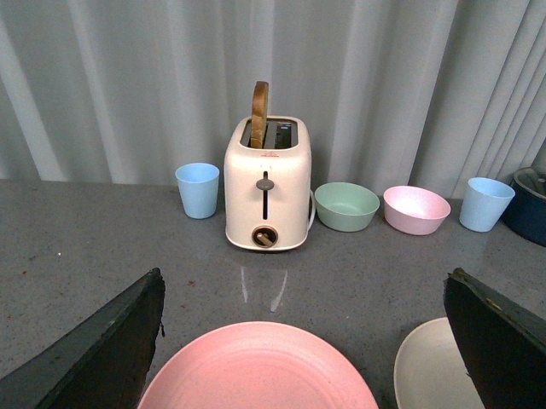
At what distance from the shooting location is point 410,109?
24.27 inches

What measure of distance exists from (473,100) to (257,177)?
1.422 ft

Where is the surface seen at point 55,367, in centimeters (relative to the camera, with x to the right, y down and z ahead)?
(-3.9, 2.9, 6.1)

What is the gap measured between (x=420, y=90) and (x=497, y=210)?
25.5 cm

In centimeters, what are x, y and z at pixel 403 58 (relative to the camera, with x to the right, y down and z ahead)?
(22.8, -26.4, 58.9)

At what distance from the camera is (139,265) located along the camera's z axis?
52.2 centimetres

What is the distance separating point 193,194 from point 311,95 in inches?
11.76

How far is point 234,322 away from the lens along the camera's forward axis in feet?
1.441

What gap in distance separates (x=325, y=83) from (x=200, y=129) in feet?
0.841

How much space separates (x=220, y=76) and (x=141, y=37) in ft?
0.498

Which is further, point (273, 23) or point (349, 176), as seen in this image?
point (349, 176)

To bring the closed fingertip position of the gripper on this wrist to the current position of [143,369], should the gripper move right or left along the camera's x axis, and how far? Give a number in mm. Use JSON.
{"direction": "left", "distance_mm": 42}

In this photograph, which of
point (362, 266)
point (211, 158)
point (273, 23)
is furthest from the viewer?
point (211, 158)

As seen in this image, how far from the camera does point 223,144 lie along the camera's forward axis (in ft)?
2.385

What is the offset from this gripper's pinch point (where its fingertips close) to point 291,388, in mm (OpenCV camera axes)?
(11, 172, 263)

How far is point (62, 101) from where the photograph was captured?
2.228ft

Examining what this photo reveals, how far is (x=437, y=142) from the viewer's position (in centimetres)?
67.5

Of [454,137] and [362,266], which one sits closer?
[362,266]

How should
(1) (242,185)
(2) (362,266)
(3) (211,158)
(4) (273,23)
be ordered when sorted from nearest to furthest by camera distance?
(1) (242,185)
(2) (362,266)
(4) (273,23)
(3) (211,158)

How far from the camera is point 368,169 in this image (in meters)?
0.729

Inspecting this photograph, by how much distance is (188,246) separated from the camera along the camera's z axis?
0.565 metres

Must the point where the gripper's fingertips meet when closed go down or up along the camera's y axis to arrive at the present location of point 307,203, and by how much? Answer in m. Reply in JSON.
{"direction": "up", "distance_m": 0.031}

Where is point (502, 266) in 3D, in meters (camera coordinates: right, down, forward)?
(0.372, 0.092, 0.545)

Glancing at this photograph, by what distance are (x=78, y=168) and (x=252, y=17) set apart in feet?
1.641

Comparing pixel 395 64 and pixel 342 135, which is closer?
pixel 395 64

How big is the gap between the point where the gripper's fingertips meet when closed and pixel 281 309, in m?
0.374

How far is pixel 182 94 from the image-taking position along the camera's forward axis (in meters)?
0.626
